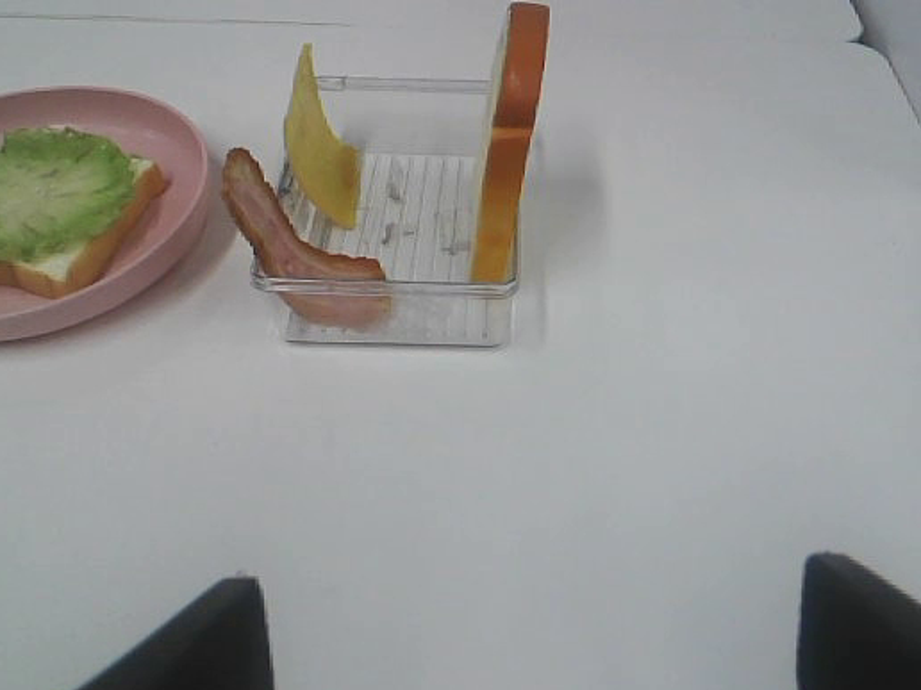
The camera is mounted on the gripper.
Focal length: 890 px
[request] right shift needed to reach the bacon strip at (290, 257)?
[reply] no
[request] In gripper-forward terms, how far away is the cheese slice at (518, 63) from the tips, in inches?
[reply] 13.7in
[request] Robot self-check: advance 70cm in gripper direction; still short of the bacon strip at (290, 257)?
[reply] no
